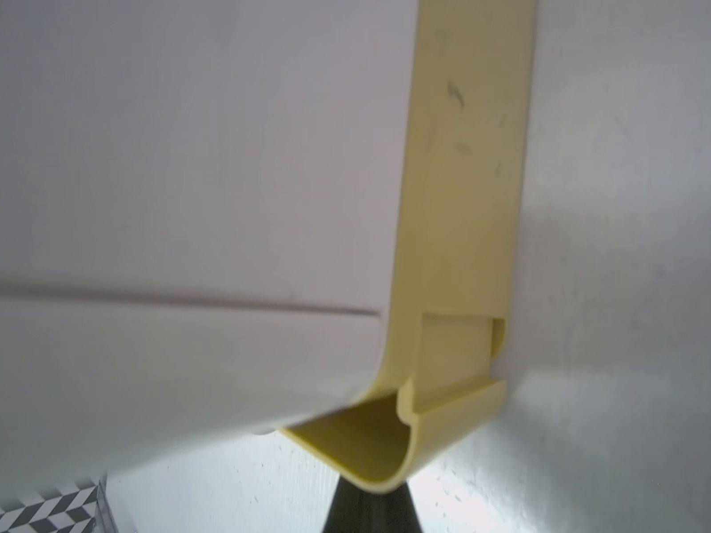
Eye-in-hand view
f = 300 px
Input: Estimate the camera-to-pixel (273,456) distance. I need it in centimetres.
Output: about 18.5 centimetres
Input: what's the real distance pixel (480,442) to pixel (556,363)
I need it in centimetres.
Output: about 4.0 centimetres
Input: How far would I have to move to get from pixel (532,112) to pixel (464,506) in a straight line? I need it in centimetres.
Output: about 13.8 centimetres
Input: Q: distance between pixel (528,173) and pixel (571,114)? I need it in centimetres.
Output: about 2.0 centimetres
